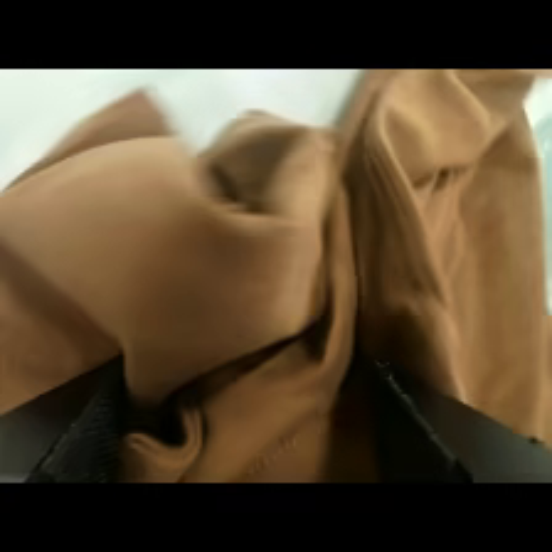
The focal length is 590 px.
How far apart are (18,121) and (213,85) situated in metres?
0.07

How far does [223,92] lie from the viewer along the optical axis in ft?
0.69

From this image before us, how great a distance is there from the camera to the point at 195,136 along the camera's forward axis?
0.676 feet

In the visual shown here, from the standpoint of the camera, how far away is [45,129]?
0.584ft

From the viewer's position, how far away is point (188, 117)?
0.20m

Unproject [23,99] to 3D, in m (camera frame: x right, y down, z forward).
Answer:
(-0.068, -0.054, 0.173)

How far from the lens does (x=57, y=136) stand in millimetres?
181

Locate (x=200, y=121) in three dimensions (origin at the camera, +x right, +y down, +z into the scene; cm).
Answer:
(-2.0, -5.7, 20.7)

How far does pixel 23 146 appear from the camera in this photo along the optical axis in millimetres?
176

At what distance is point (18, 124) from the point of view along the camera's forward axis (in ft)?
0.57

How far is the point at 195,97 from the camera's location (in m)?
0.20

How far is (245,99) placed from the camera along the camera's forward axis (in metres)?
0.21

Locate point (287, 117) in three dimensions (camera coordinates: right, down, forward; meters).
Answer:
(0.012, -0.065, 0.227)
